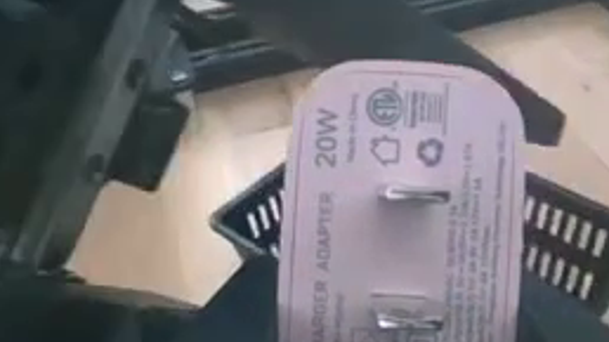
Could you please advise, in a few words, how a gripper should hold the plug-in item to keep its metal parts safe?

Grip the plastic body, avoiding the prongs.

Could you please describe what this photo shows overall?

A pale pink 20W charger adapter is held up close to the camera, with its two metal prongs and printed label facing the viewer. Dark mechanical-looking parts surround it, and a black piece with rows of slots is visible behind it. The background is a light, wood-toned surface, and the image is somewhat blurry.

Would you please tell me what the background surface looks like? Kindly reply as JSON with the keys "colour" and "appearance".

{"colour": "light tan", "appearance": "wood-like"}

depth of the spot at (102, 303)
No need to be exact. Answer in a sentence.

The depth of the spot at (102, 303) is 13 cm.

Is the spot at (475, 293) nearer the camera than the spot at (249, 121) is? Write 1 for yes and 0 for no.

1

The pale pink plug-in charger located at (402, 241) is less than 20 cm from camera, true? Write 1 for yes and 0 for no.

1

